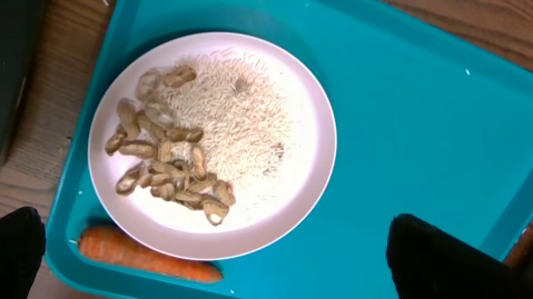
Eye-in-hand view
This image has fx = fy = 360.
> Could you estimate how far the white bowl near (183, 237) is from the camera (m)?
Approximately 0.298 metres.
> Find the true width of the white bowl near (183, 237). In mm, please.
My estimate is 185 millimetres.
